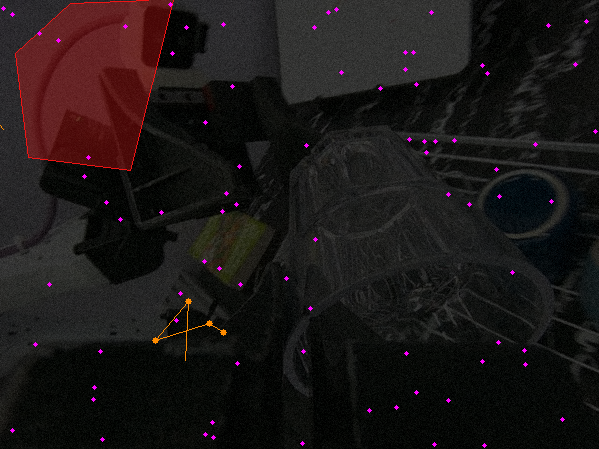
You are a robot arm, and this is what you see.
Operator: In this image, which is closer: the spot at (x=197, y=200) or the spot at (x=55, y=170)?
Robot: the spot at (x=197, y=200)
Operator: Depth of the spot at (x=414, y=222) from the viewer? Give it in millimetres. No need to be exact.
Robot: 102 mm
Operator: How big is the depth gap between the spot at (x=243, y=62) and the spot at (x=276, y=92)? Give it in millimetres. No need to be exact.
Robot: 488 mm
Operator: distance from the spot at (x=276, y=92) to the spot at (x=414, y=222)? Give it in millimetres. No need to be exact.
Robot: 228 mm
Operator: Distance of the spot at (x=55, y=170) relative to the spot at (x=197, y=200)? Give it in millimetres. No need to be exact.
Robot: 154 mm
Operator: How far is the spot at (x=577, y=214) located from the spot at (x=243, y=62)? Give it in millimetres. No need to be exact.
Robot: 692 mm
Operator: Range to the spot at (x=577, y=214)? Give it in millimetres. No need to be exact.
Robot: 303 mm
